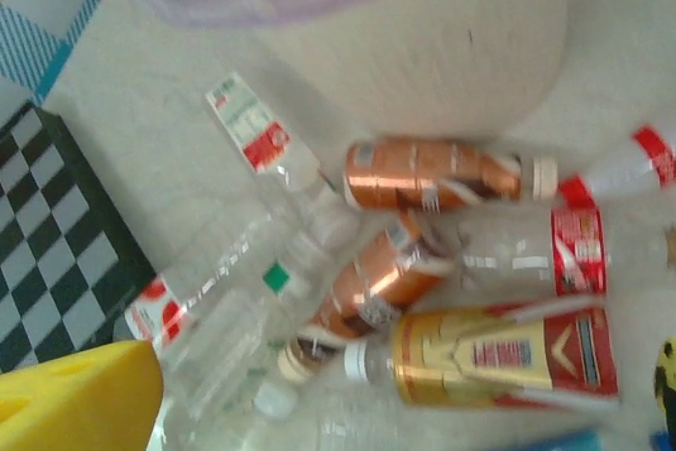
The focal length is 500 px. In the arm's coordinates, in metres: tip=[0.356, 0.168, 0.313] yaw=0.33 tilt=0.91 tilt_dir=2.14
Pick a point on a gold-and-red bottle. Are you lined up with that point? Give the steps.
Gold-and-red bottle: pixel (507, 353)
Spot straight below the gripper: (523, 386)
Gap right in the image: about -0.008 m
Gap up in the image: about 0.019 m
Image right, in the arm's axes = (cos(yaw), sin(yaw)) = (cos(0.33), sin(0.33)) = (0.946, 0.324)
Image up, in the arm's axes = (-sin(yaw), cos(yaw)) = (-0.324, 0.946)
Move = gap right * image right + gap up * image up = -0.008 * (0.946, 0.324) + 0.019 * (-0.324, 0.946) = (-0.014, 0.015) m
New position = tip + move = (0.356, 0.168) + (-0.014, 0.015) = (0.342, 0.183) m
Distance to move = sqrt((-0.014)^2 + 0.015^2) = 0.021 m
Lined up (within 0.02 m)? 0.021 >= 0.02, so no
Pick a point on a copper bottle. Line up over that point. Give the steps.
Copper bottle: pixel (428, 176)
Spot straight below the gripper: (523, 386)
Gap right in the image: about -0.054 m
Gap up in the image: about 0.147 m
Image right, in the arm's axes = (cos(yaw), sin(yaw)) = (cos(0.33), sin(0.33)) = (0.946, 0.324)
Image up, in the arm's axes = (-sin(yaw), cos(yaw)) = (-0.324, 0.946)
Move = gap right * image right + gap up * image up = -0.054 * (0.946, 0.324) + 0.147 * (-0.324, 0.946) = (-0.099, 0.122) m
New position = tip + move = (0.356, 0.168) + (-0.099, 0.122) = (0.257, 0.290) m
Distance to move = sqrt((-0.099)^2 + 0.122^2) = 0.157 m
Lined up already (within 0.02 m)? 0.157 >= 0.02, so no
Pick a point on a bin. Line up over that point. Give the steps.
Bin: pixel (417, 25)
Spot straight below the gripper: (523, 386)
Gap right in the image: about -0.026 m
Gap up in the image: about 0.179 m
Image right, in the arm's axes = (cos(yaw), sin(yaw)) = (cos(0.33), sin(0.33)) = (0.946, 0.324)
Image up, in the arm's axes = (-sin(yaw), cos(yaw)) = (-0.324, 0.946)
Move = gap right * image right + gap up * image up = -0.026 * (0.946, 0.324) + 0.179 * (-0.324, 0.946) = (-0.083, 0.161) m
New position = tip + move = (0.356, 0.168) + (-0.083, 0.161) = (0.273, 0.329) m
Distance to move = sqrt((-0.083)^2 + 0.161^2) = 0.181 m
Lined up already (within 0.02 m)? 0.181 >= 0.02, so no
